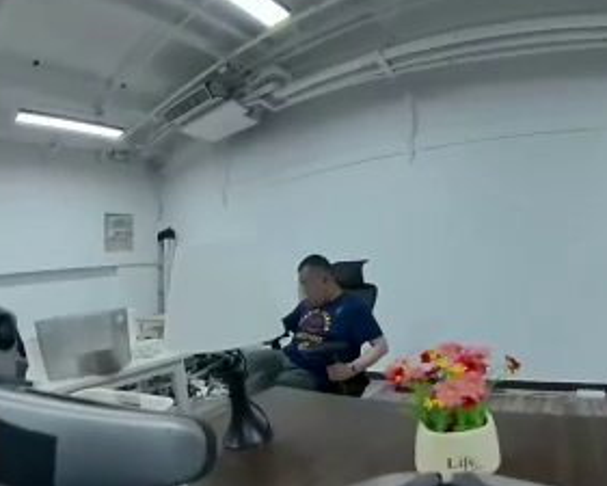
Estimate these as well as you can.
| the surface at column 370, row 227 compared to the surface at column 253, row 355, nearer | the surface at column 253, row 355 |
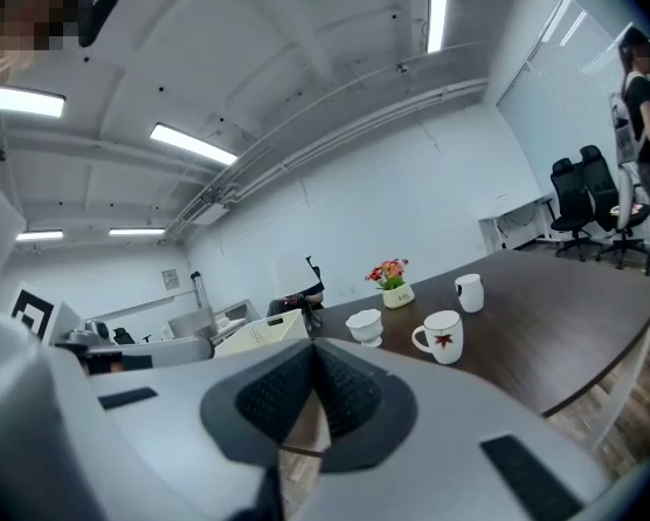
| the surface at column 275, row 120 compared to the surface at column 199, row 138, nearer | the surface at column 199, row 138 |
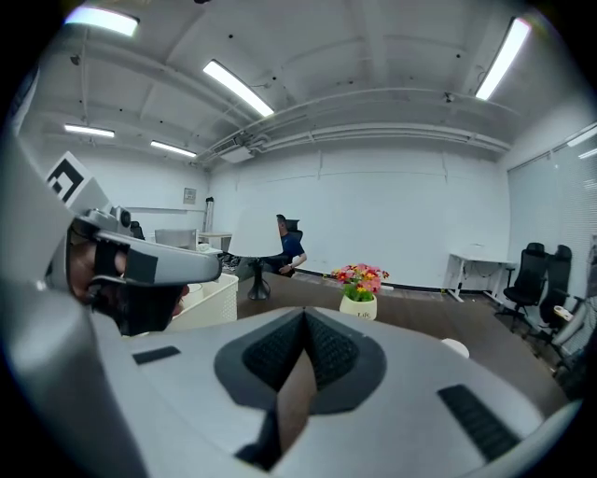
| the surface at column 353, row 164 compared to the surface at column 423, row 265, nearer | the surface at column 423, row 265 |
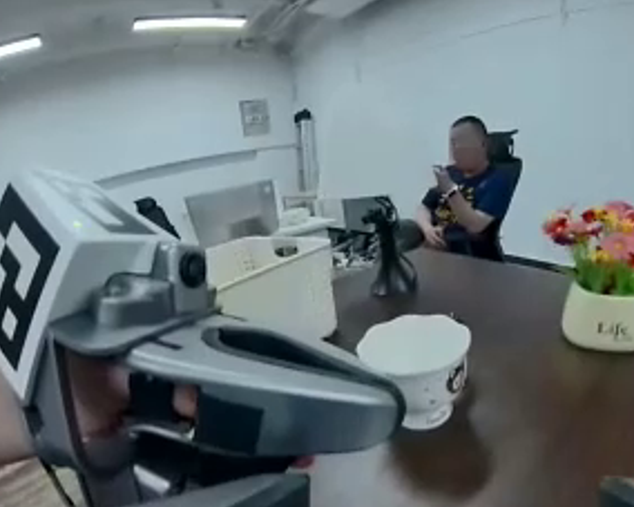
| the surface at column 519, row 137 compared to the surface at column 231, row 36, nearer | the surface at column 519, row 137 |
